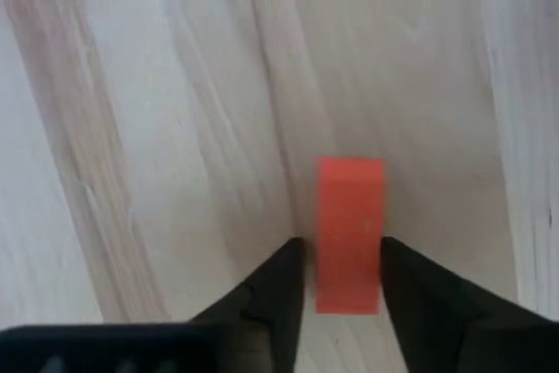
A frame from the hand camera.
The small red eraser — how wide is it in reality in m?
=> About 0.018 m.
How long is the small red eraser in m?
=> 0.045 m or so.
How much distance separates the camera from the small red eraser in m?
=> Depth: 0.094 m.
